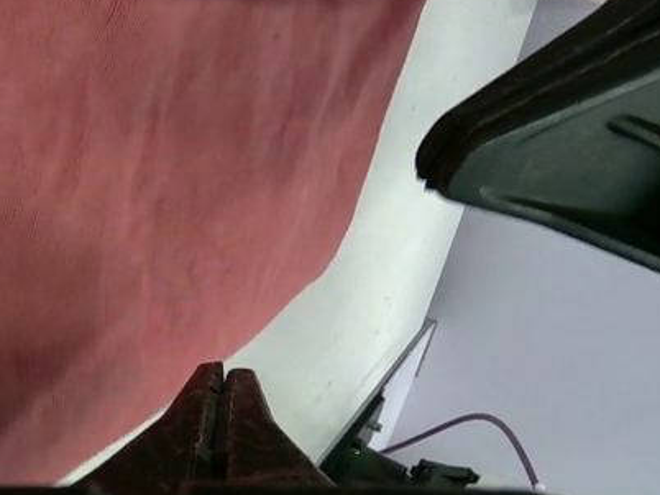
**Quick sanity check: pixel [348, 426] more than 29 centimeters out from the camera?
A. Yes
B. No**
A

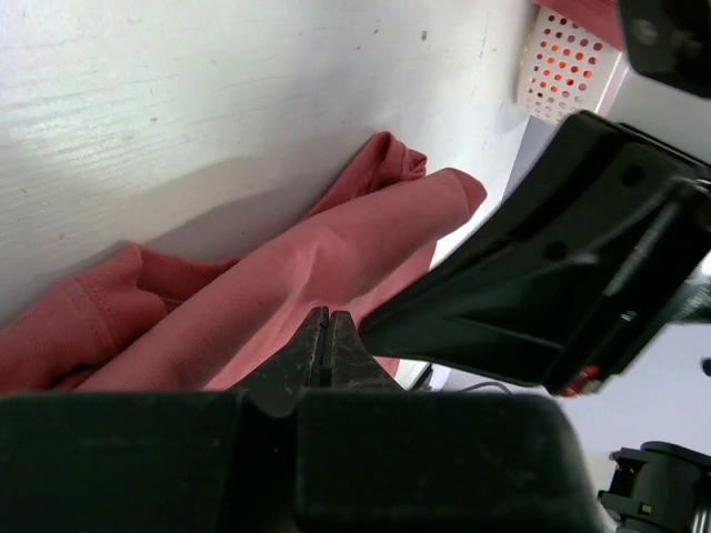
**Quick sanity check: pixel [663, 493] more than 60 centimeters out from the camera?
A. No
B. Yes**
A

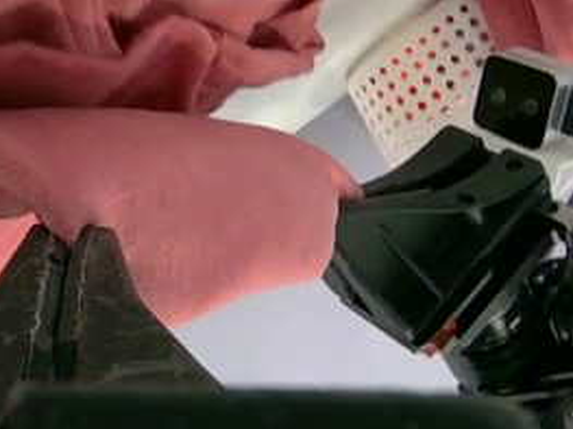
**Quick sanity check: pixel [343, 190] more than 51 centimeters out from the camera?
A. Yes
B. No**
B

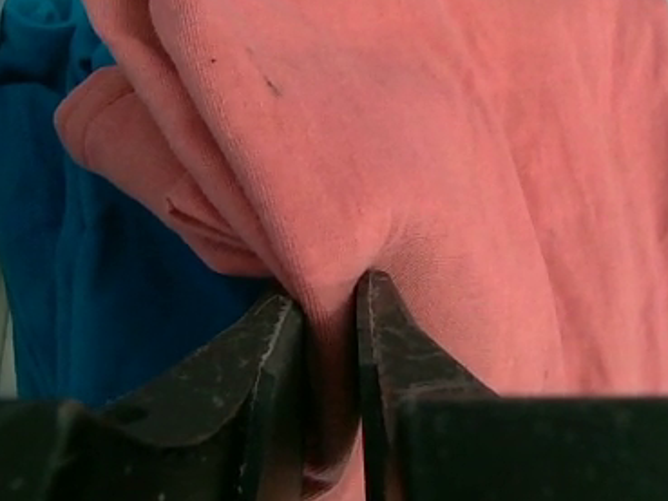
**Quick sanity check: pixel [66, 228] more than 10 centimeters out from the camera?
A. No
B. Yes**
B

